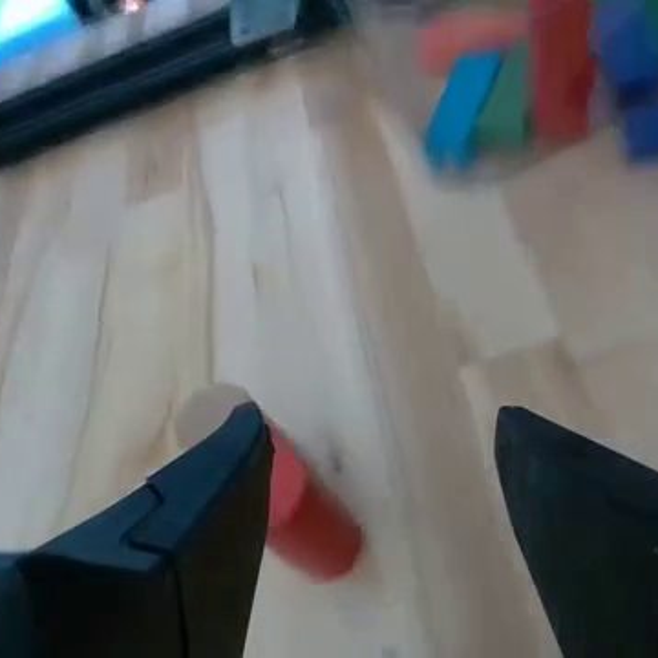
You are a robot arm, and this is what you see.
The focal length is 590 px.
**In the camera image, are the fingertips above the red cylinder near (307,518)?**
yes

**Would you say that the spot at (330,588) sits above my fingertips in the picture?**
no

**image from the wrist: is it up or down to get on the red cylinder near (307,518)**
down

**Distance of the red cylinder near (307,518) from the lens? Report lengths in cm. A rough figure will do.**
19

